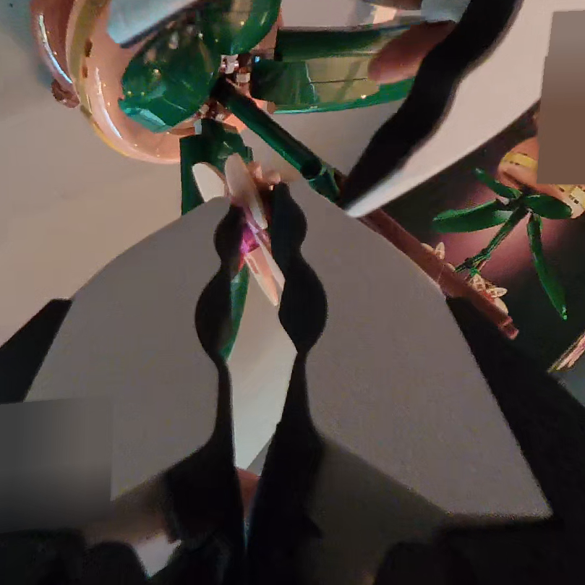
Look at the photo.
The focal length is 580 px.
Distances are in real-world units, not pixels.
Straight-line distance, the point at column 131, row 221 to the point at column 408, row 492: 11.4 inches.
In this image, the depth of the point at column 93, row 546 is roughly 2.5 inches.
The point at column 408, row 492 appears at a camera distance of 2.7 inches.
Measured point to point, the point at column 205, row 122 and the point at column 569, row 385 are 15.9 inches apart.
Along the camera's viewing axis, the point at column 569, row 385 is 18.9 inches out.
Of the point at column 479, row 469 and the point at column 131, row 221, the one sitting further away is the point at column 131, row 221.
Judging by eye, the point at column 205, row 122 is 7.4 inches from the camera.
